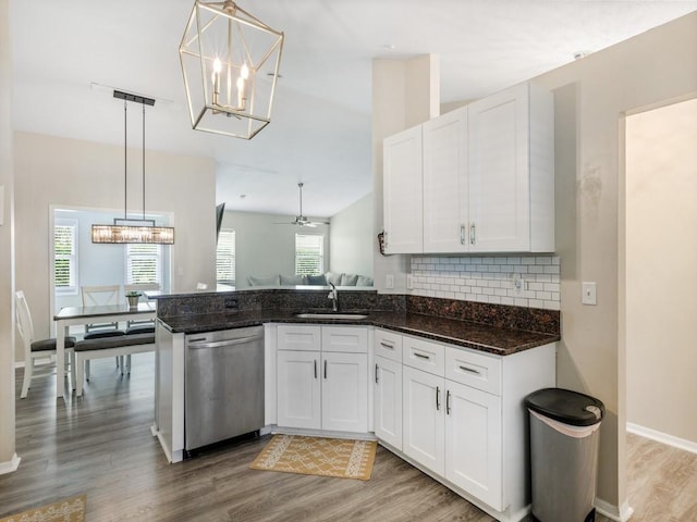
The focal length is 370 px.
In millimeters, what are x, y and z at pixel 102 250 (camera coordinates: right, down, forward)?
(-4579, -193, 6918)

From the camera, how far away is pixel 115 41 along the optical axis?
3137 mm

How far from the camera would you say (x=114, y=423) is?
3074 mm

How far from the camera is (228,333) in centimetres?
262

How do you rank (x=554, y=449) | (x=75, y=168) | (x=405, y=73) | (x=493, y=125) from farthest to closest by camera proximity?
(x=75, y=168) → (x=405, y=73) → (x=493, y=125) → (x=554, y=449)

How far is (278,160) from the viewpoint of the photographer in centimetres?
603

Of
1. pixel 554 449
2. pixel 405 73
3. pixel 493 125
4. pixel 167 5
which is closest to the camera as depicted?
pixel 554 449

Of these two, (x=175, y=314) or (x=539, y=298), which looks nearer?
(x=539, y=298)

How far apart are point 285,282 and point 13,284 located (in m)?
6.09

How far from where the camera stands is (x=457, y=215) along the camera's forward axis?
2.39 meters

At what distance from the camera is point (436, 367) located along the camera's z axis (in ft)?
7.21

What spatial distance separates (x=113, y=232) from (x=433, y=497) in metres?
4.00

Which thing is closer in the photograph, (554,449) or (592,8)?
(554,449)

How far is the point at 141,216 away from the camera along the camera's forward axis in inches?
261

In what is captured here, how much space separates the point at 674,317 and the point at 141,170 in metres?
6.16

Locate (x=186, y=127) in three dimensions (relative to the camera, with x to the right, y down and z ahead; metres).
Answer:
(-2.13, -1.75, 4.88)

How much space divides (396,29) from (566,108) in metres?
1.36

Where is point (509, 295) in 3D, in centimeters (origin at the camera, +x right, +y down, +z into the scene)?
(106, 23, 244)

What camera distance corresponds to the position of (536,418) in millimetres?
1879

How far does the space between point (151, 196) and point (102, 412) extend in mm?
3159

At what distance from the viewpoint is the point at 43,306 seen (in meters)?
4.70

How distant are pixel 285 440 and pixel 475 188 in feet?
7.30

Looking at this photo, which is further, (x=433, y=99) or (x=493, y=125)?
(x=433, y=99)
